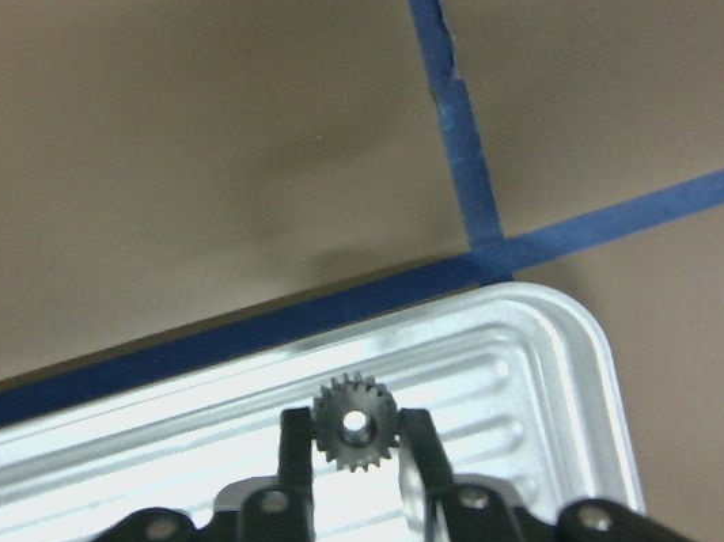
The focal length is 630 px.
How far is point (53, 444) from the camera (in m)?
0.184
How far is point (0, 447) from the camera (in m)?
0.181
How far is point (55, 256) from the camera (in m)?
0.178
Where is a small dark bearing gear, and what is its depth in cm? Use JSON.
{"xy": [352, 412], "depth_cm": 15.7}
